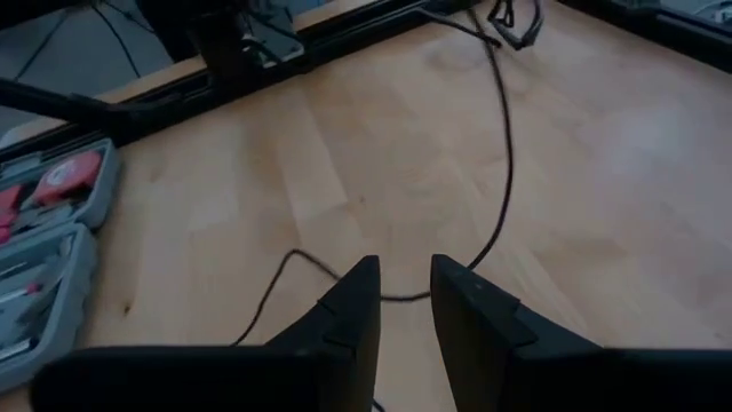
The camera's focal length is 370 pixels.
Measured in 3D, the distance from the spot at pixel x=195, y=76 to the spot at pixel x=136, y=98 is 77 mm.
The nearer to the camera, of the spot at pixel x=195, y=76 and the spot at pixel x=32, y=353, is the spot at pixel x=32, y=353.
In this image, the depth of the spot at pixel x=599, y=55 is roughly 332 mm.
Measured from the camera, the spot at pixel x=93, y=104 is 392 mm away.
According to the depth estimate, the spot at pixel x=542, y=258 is 217 mm from the camera.
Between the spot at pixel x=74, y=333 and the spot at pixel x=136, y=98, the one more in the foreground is the spot at pixel x=74, y=333.
